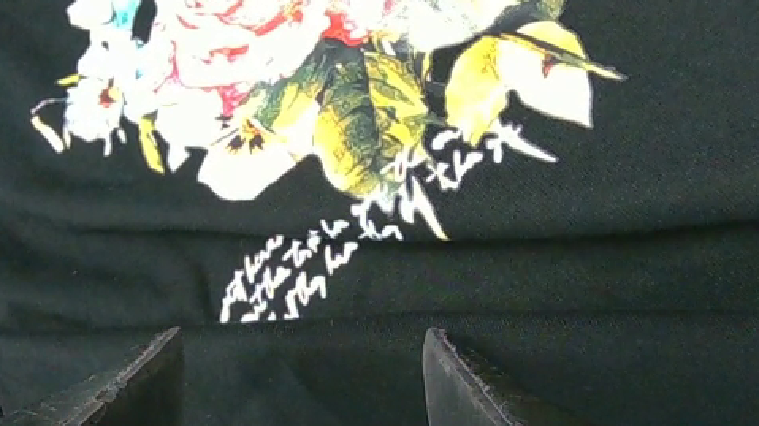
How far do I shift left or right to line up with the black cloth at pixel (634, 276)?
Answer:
Right by 7.6 centimetres.
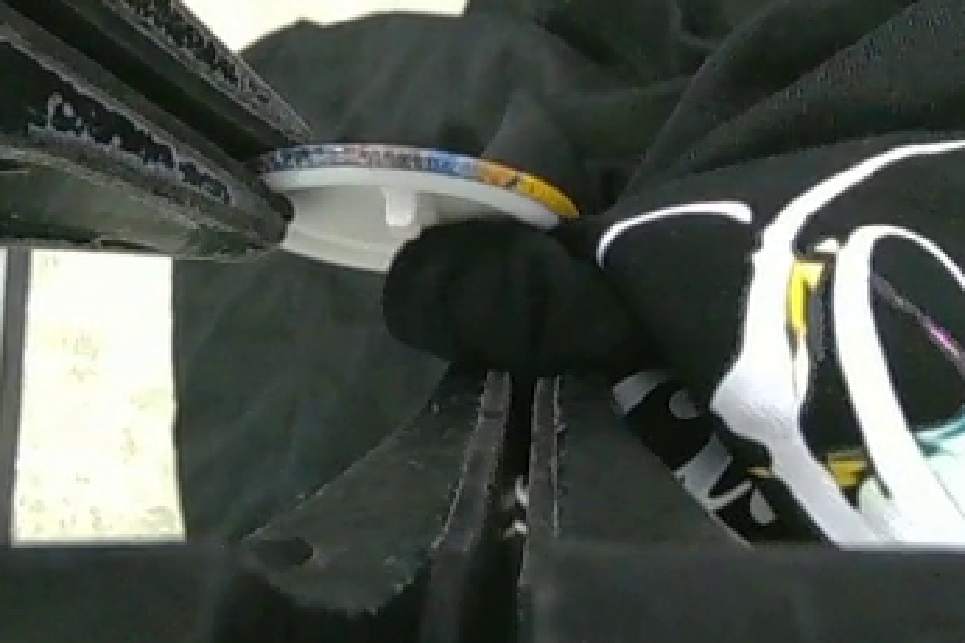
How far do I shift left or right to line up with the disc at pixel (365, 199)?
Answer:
Left by 1.7 centimetres.
